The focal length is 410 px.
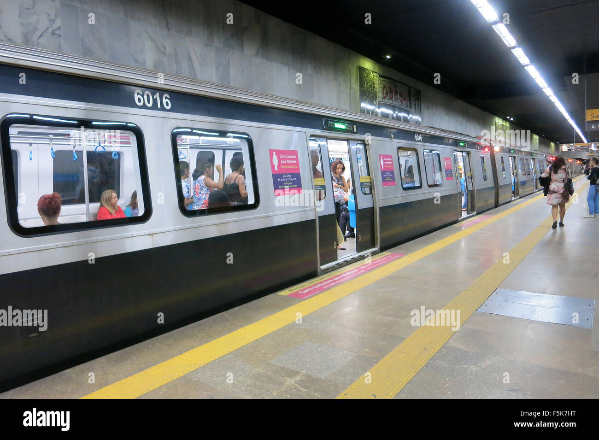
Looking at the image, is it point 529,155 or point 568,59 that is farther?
point 529,155

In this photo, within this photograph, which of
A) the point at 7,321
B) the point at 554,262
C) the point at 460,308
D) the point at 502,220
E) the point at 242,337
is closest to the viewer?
the point at 7,321

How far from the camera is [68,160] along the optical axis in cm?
328

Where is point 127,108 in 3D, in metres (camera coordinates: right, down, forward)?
(-1.48, -0.96, 3.51)

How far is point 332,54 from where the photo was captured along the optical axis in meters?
10.2

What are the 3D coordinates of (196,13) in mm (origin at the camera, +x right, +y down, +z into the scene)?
(-1718, -3428, 6762)

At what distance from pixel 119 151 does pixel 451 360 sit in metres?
3.22

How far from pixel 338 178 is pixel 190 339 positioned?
504 centimetres

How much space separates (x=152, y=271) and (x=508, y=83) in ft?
56.3

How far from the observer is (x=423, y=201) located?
9148 millimetres

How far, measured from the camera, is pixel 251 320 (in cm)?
415

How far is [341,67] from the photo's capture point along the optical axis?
10516 mm

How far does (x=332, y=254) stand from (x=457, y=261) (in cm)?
203

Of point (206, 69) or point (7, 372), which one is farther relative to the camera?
point (206, 69)

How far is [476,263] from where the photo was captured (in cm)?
632

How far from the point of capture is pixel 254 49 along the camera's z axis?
314 inches

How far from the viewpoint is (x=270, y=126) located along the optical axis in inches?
199

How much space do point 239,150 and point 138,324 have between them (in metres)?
2.17

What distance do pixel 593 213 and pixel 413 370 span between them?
11.7 meters

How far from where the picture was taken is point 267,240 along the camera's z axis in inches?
195

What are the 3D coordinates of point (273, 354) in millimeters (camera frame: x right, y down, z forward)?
(-216, 1118, 3383)

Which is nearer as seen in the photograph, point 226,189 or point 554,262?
point 226,189

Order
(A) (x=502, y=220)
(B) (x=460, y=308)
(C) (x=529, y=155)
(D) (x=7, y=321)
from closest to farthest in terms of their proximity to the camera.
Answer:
(D) (x=7, y=321) < (B) (x=460, y=308) < (A) (x=502, y=220) < (C) (x=529, y=155)
